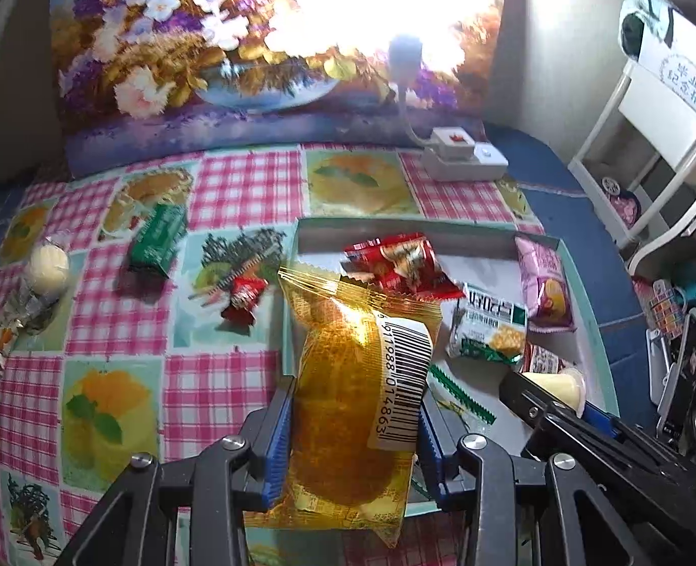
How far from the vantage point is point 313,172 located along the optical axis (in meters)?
0.338

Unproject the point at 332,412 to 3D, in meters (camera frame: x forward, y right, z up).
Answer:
(0.091, -0.005, -0.040)

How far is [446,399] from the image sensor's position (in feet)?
0.678

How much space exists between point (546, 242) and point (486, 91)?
0.218 m

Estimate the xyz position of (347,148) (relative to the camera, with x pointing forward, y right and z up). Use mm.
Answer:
(370, 0, 171)

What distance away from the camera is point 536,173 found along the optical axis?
41.3 centimetres

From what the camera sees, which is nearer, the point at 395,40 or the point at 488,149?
the point at 395,40

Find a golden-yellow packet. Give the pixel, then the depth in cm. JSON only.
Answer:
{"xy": [346, 402], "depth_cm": 9.0}

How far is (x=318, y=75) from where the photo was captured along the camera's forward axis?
30.6 centimetres

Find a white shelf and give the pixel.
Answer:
[655, 157]

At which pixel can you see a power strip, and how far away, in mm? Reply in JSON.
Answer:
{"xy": [462, 154], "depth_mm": 333}

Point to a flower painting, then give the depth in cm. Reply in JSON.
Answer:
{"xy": [250, 56], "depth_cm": 27.5}

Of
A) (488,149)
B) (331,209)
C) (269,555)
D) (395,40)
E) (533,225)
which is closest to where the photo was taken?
(269,555)

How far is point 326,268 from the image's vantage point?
0.880 ft

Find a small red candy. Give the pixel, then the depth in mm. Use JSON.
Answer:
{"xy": [241, 299], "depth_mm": 230}

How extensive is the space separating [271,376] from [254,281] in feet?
0.266

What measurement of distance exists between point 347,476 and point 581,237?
446 mm

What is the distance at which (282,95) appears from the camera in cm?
31.8

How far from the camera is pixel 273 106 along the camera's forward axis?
32.5 centimetres

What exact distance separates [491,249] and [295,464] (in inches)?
11.25

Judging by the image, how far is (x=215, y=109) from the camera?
0.312 m

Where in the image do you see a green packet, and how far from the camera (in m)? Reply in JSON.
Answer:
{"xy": [156, 239], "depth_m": 0.241}

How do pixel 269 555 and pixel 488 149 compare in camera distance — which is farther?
pixel 488 149
